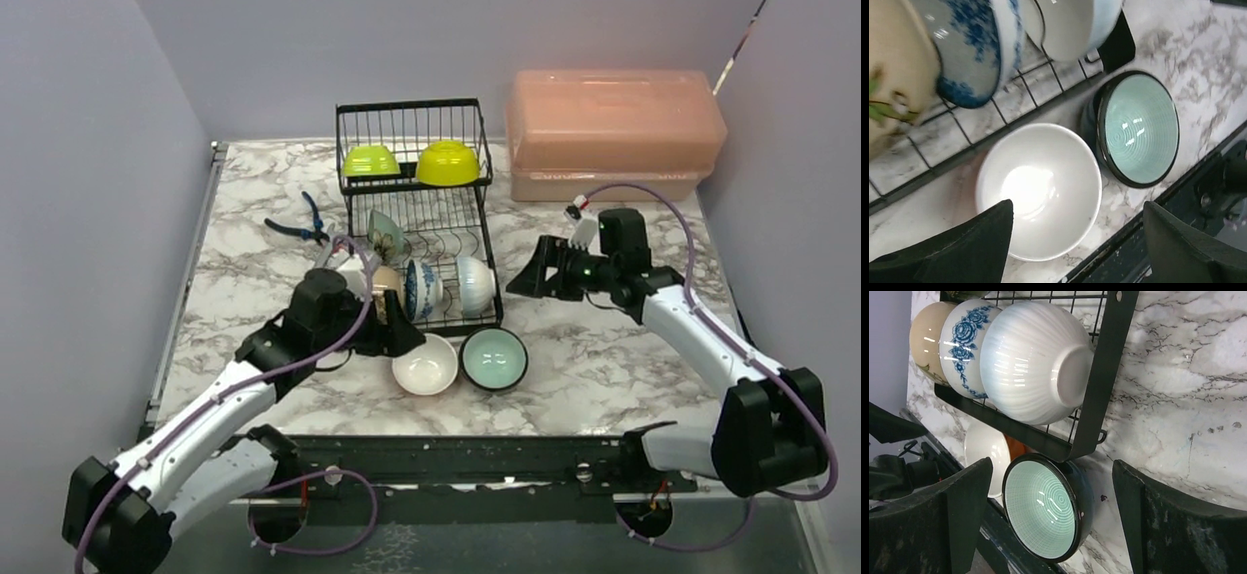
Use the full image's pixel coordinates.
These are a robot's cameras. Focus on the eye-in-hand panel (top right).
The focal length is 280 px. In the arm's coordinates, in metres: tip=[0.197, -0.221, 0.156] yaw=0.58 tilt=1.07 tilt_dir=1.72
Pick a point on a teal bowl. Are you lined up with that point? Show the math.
Teal bowl: at (1139, 126)
Going straight down, the gripper lands at: (995, 197)
Error right in the picture: about 0.152 m
Error up in the picture: about 0.079 m
Picture right, in the arm's axes = (cos(yaw), sin(yaw)) = (cos(0.58), sin(0.58)) = (0.836, 0.548)
Picture up, in the arm's axes = (-sin(yaw), cos(yaw)) = (-0.548, 0.836)
Move = error right * picture right + error up * picture up = 0.152 * (0.836, 0.548) + 0.079 * (-0.548, 0.836) = (0.084, 0.149) m
Goal = tip + move = (0.197, -0.221) + (0.084, 0.149) = (0.281, -0.072) m
Length of the move = sqrt(0.084^2 + 0.149^2) = 0.171 m
Lined up (within 0.02 m)? 0.171 >= 0.02, so no
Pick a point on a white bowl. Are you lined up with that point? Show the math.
White bowl: at (1038, 190)
Going straight down, the gripper lands at: (995, 197)
Error right in the picture: about 0.047 m
Error up in the picture: about 0.006 m
Picture right, in the arm's axes = (cos(yaw), sin(yaw)) = (cos(0.58), sin(0.58)) = (0.836, 0.548)
Picture up, in the arm's axes = (-sin(yaw), cos(yaw)) = (-0.548, 0.836)
Move = error right * picture right + error up * picture up = 0.047 * (0.836, 0.548) + 0.006 * (-0.548, 0.836) = (0.036, 0.031) m
Goal = tip + move = (0.197, -0.221) + (0.036, 0.031) = (0.233, -0.190) m
Length of the move = sqrt(0.036^2 + 0.031^2) = 0.048 m
Lined up (within 0.02 m)? 0.048 >= 0.02, so no
